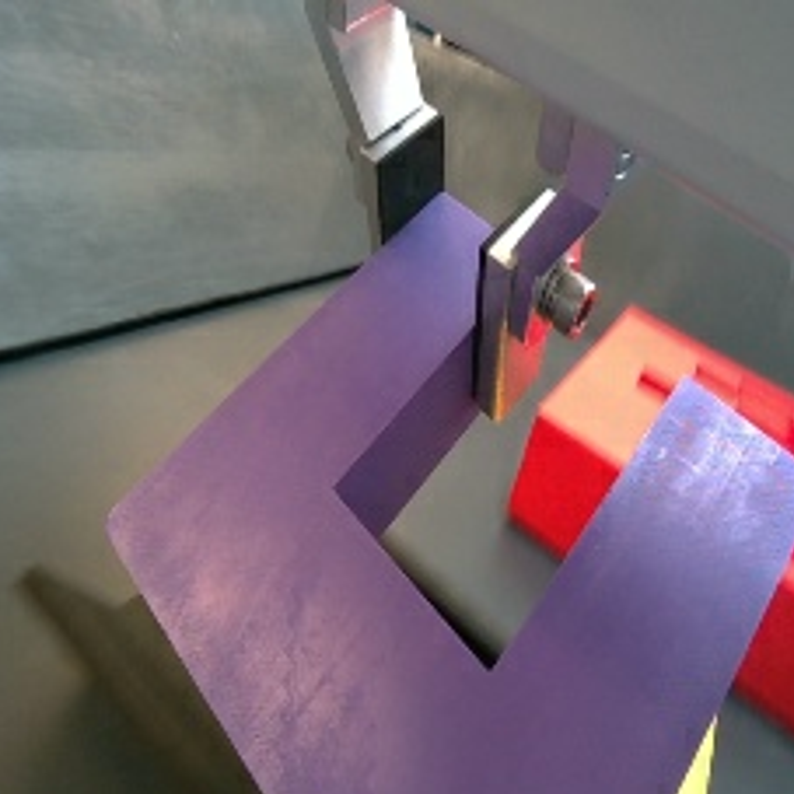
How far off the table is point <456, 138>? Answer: about 89 mm
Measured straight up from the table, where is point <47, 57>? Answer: about 92 mm
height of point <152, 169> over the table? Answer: about 56 mm
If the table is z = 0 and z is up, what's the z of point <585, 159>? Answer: about 157 mm
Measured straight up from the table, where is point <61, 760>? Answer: about 0 mm
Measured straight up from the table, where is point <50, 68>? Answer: about 89 mm
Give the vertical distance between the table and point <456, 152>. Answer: about 79 mm
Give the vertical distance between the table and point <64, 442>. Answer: about 0 mm
